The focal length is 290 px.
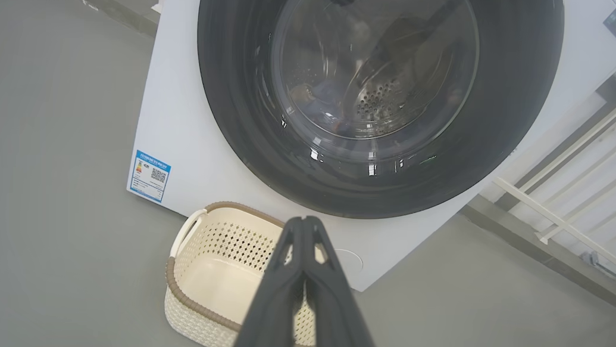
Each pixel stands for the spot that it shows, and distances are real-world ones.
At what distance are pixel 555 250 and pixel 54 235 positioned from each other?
6.335 feet

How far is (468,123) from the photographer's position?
16.12 inches

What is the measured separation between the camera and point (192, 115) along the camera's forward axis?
0.474m

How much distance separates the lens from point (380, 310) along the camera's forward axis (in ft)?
2.246

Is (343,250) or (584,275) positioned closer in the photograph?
(343,250)

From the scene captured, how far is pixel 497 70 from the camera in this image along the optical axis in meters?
0.367

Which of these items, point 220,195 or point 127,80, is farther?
point 127,80

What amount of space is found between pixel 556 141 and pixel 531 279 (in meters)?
0.624

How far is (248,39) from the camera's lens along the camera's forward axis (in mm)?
389

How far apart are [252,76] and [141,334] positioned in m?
0.405

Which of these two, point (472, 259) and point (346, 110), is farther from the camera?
point (472, 259)

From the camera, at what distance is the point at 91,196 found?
54.1 centimetres

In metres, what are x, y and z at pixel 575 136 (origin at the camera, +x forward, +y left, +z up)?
(1.206, -1.163, 0.159)

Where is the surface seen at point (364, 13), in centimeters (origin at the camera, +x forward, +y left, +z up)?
(38.3, -7.6, 21.4)

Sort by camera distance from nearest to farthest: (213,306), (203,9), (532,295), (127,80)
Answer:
(203,9) < (213,306) < (127,80) < (532,295)

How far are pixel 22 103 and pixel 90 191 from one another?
292 mm

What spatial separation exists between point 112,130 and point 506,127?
2.608 ft

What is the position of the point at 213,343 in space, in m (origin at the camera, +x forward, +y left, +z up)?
(0.397, 0.129, -0.233)

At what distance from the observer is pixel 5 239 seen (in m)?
0.417

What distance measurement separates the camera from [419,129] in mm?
456

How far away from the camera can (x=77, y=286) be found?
422 millimetres

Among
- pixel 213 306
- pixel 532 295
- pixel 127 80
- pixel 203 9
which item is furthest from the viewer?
pixel 532 295

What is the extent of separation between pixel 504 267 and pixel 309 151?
1178 mm
